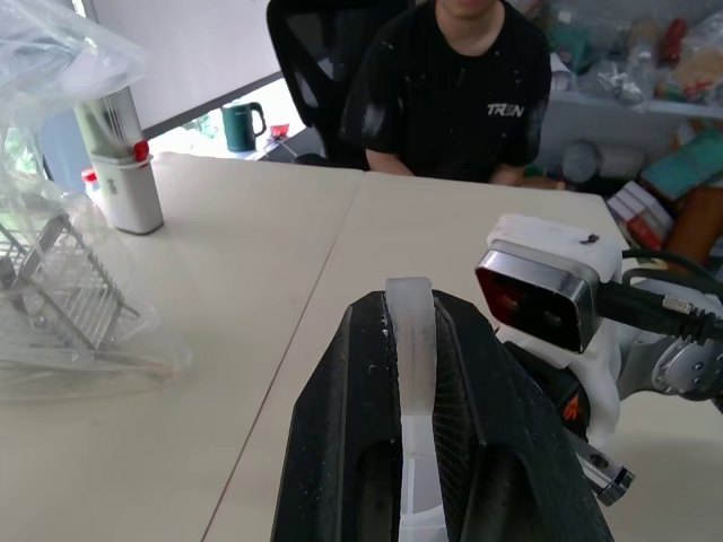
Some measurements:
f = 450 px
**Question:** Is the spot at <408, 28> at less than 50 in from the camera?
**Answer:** Yep

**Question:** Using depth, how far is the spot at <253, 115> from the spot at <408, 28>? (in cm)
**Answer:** ~89.6 cm

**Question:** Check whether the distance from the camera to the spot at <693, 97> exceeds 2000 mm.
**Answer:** Nope

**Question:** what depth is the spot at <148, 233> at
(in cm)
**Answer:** ~56.4 cm

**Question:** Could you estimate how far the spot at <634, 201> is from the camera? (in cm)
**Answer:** ~140.0 cm

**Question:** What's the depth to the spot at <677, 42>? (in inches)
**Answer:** ~51.2 in

